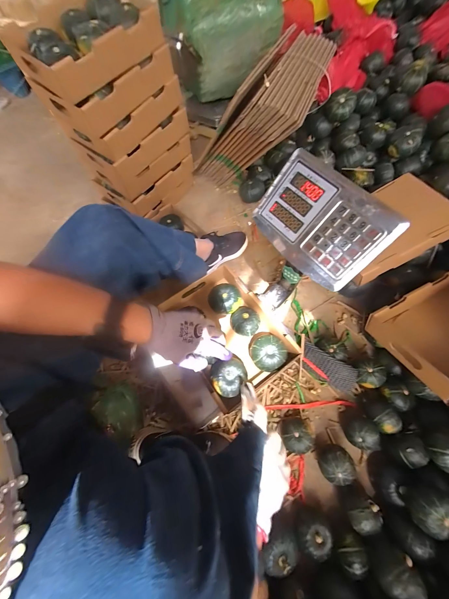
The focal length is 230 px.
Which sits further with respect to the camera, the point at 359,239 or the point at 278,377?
the point at 278,377

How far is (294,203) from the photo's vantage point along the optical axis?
44.8 centimetres

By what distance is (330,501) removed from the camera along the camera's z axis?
522 millimetres

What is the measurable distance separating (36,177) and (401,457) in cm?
156.1

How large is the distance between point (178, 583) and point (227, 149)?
1008mm

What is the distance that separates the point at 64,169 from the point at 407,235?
1259mm

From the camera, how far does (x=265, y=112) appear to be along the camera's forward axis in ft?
2.25

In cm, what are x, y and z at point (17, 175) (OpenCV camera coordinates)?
(-88.8, -52.9, 97.7)

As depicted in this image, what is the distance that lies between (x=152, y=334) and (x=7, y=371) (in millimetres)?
201

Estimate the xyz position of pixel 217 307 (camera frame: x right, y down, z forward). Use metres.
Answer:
(-0.019, 0.020, 0.584)

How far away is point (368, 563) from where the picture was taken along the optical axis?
428mm

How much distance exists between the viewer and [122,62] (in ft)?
1.76

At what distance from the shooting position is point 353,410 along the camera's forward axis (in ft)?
1.96

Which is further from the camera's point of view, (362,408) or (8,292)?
(362,408)

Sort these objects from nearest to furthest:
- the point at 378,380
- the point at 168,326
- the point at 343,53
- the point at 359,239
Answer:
the point at 168,326 < the point at 359,239 < the point at 378,380 < the point at 343,53

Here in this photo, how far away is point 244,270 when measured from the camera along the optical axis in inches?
31.12

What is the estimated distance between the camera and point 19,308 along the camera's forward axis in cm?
25.6

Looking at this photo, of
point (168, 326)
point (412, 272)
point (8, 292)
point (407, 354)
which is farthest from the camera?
point (412, 272)

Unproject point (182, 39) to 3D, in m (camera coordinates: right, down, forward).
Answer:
(-0.130, -0.793, 0.696)

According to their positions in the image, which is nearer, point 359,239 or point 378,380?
point 359,239

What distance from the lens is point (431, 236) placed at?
1.926 feet

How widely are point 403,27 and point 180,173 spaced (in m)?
1.29

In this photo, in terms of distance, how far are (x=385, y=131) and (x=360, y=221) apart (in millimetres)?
686
